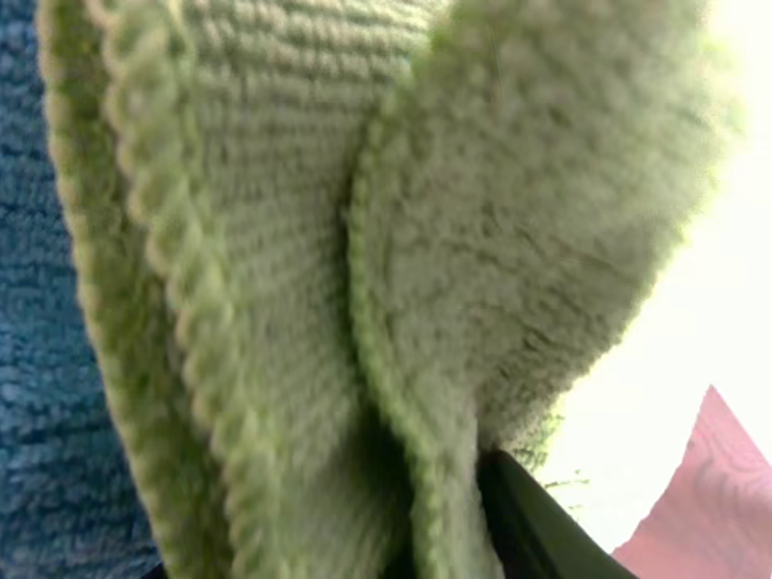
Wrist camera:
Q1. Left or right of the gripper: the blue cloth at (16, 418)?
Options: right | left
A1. left

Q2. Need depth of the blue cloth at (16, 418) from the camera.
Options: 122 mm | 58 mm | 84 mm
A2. 58 mm

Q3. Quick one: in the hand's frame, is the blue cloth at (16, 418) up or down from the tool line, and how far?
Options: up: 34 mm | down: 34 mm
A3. up: 34 mm

